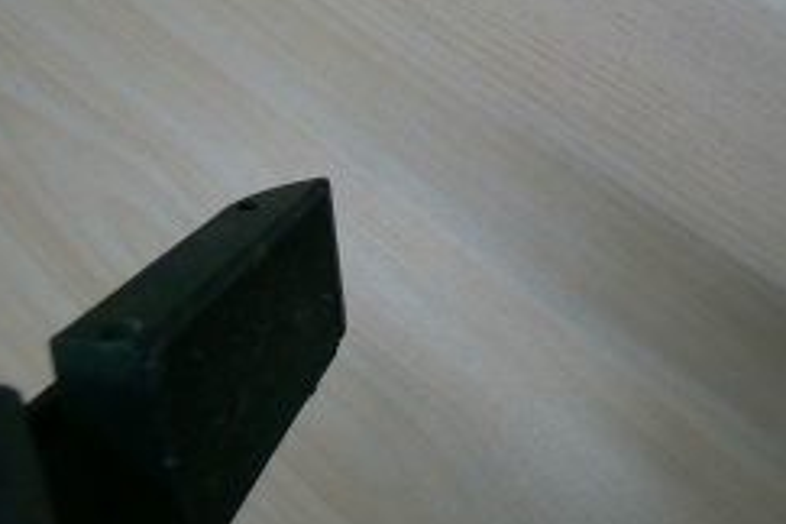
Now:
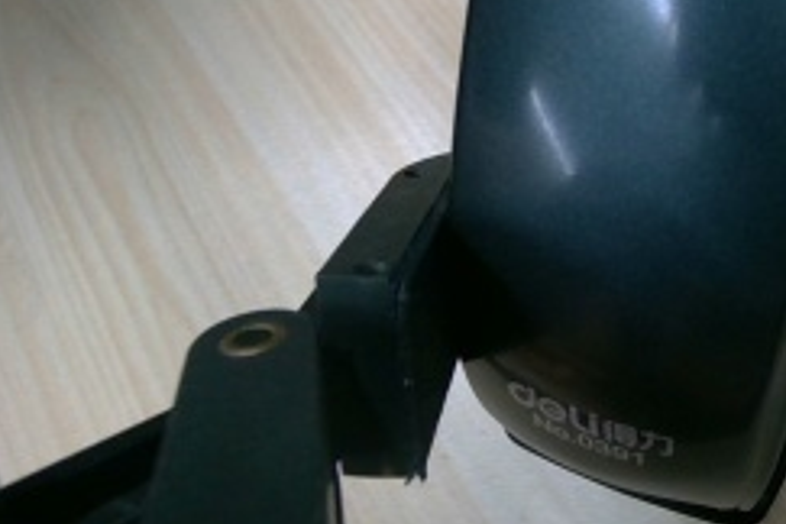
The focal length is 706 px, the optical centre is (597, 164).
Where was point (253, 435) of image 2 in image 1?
on the gripper
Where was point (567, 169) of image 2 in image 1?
out of view
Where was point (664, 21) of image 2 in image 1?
out of view
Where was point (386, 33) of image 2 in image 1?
out of view
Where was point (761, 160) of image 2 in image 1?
out of view
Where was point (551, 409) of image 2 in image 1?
out of view
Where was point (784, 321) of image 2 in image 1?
out of view
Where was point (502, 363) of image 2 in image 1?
on the gripper
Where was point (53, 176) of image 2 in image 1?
out of view
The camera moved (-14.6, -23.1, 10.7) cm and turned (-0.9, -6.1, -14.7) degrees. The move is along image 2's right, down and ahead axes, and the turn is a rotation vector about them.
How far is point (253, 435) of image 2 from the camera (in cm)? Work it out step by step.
Match in image 1: it moves with the camera, so can't triangulate
Estimated depth ≈ 5.4 cm
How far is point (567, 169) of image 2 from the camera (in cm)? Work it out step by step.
Match in image 1: out of view, so can't triangulate
Estimated depth ≈ 7.0 cm
